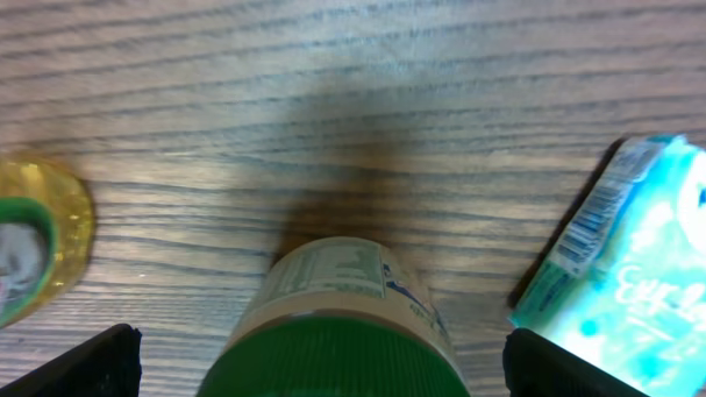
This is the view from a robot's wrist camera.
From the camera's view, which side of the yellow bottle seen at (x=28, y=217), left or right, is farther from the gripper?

Left

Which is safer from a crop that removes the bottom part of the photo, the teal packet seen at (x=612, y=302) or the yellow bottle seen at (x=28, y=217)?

The yellow bottle

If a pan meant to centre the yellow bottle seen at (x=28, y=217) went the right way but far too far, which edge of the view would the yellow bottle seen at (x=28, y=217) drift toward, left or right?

Right

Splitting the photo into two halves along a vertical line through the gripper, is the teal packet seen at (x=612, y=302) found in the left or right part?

Right

